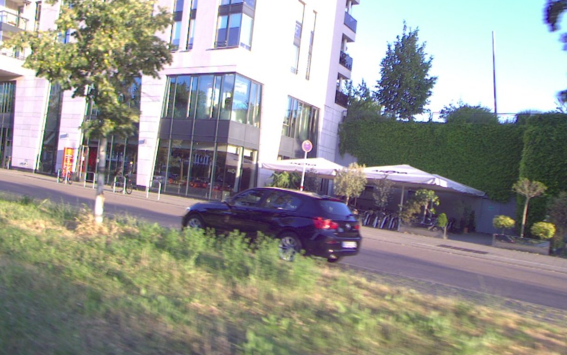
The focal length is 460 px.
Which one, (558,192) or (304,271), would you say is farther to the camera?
(558,192)

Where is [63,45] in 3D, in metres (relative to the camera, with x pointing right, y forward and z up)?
(-4.07, 9.00, 2.35)

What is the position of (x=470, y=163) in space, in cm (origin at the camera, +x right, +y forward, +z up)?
(1209, 2889, 86)

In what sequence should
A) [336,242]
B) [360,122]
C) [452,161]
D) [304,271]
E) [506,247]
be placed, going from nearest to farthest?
[304,271] → [336,242] → [506,247] → [452,161] → [360,122]

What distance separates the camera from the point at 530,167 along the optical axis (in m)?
24.8

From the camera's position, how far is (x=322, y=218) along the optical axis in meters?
8.61

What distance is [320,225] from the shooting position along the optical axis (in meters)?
8.51

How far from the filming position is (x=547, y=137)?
24390 millimetres

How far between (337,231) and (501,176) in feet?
75.4

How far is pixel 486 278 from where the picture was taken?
10221 mm

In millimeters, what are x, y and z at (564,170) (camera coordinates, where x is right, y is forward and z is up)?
(15129, 23746, 394)

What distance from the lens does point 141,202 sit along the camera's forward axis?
70.6 ft

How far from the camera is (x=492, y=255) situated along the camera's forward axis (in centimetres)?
1463

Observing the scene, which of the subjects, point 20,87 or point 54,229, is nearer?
point 54,229

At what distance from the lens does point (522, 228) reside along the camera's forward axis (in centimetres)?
2481

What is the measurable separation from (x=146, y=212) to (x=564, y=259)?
15.1m

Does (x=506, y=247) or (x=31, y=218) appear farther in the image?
(x=506, y=247)

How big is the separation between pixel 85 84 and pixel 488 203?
1025 inches

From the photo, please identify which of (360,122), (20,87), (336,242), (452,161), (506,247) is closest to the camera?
(336,242)

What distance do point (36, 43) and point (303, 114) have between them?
29205 millimetres

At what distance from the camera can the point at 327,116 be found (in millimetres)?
33519

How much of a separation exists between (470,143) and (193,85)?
17.6 meters

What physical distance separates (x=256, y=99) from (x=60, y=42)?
727 inches
